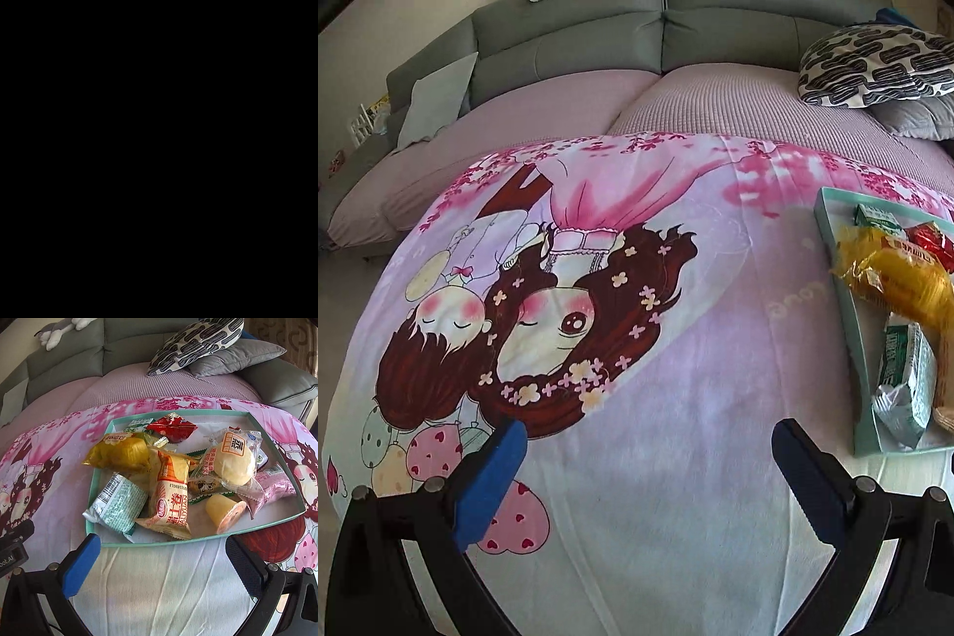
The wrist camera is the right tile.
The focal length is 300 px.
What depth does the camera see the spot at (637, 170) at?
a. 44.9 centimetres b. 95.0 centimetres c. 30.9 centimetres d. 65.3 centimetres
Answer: c
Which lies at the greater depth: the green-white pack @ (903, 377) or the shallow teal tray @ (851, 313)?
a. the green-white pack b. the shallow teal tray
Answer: b
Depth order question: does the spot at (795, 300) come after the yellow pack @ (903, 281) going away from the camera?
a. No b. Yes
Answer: b
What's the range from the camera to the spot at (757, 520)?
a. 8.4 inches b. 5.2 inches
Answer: b
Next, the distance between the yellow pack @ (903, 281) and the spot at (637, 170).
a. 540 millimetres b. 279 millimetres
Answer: b
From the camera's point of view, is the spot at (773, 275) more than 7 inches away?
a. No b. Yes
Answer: b
